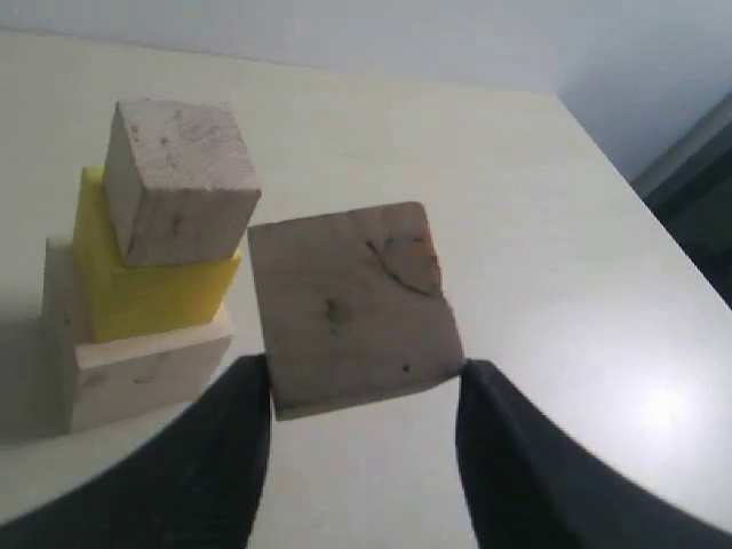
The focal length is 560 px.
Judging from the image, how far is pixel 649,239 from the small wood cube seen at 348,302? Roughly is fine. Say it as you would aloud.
seven hundred fifty-six millimetres
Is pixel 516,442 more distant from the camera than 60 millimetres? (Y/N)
Y
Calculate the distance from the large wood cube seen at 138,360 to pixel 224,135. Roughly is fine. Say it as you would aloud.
one hundred twenty-eight millimetres
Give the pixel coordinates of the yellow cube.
150,286
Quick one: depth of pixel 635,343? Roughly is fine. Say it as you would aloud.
six hundred nine millimetres
